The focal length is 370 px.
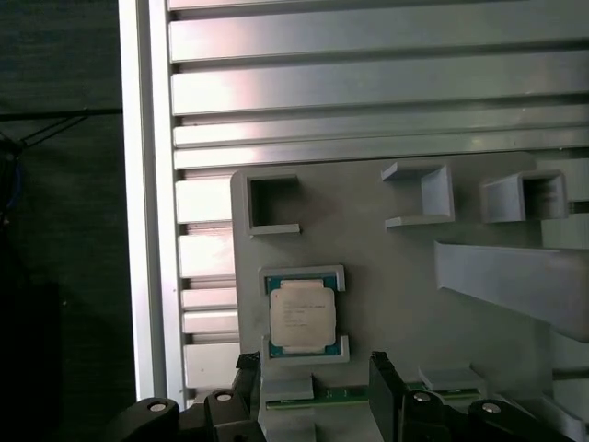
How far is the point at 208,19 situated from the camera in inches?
10.66

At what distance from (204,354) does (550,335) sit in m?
0.250

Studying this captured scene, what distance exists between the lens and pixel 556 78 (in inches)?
10.37

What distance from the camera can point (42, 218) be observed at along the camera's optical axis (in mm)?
1125

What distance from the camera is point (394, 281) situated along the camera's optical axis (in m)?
0.257

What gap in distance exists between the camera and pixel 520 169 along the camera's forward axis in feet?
0.847

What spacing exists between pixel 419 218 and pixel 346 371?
0.390 ft

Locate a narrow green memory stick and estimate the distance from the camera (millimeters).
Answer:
(340, 395), 239 millimeters

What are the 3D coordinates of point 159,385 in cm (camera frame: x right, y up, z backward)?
(-9.7, -11.8, -26.6)

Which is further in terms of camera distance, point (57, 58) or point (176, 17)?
point (57, 58)

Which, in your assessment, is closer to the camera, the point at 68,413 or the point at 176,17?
the point at 176,17

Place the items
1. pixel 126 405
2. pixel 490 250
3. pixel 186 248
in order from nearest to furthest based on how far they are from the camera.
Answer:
pixel 490 250, pixel 186 248, pixel 126 405

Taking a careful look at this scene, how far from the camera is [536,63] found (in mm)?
264

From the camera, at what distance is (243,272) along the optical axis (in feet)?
0.848

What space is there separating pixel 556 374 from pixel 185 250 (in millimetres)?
283

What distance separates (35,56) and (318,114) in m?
1.295

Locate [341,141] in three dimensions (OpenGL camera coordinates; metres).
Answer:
(0.036, 0.061, -0.266)

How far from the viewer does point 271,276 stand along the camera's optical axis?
0.810ft
